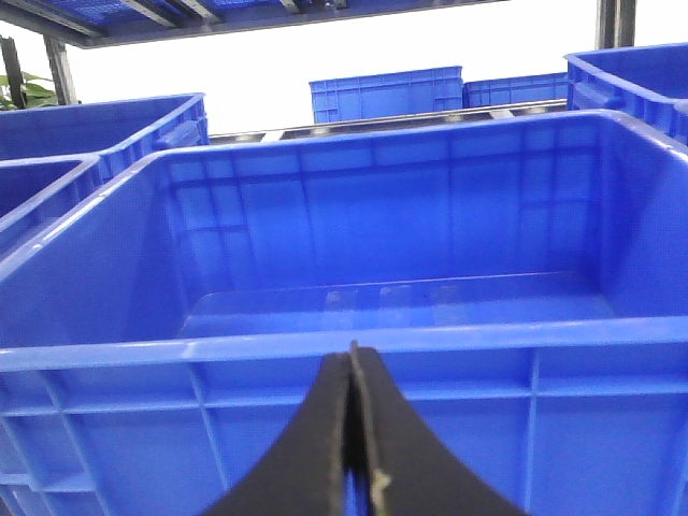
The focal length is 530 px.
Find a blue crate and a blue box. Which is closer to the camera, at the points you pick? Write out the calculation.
Blue crate: pixel (419, 90), depth ≈ 139.1 cm
Blue box: pixel (548, 86), depth ≈ 161.3 cm
Depths: 139.1 < 161.3
Answer: blue crate
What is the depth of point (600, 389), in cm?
20.4
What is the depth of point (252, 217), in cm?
51.8
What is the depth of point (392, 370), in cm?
20.6
